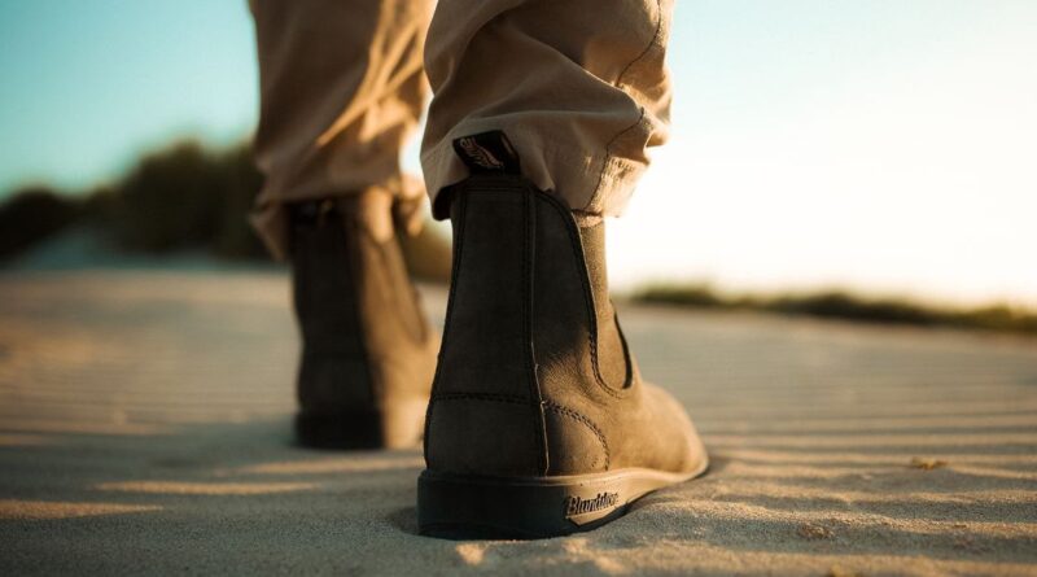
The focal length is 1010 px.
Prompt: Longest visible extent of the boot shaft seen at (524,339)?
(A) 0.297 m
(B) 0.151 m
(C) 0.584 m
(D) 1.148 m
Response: (B)

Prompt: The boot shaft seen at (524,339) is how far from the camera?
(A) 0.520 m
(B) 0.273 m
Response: (A)

